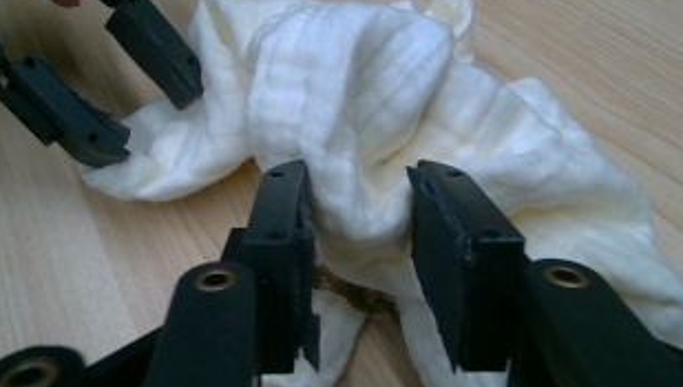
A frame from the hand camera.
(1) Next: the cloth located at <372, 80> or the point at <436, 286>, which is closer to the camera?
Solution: The point at <436, 286>.
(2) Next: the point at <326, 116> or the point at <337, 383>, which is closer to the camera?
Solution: The point at <326, 116>.
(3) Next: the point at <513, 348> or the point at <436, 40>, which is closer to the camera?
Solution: The point at <513, 348>.
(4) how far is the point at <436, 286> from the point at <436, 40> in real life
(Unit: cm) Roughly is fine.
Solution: Approx. 6 centimeters.
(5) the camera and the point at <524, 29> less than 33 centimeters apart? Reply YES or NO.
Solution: YES.
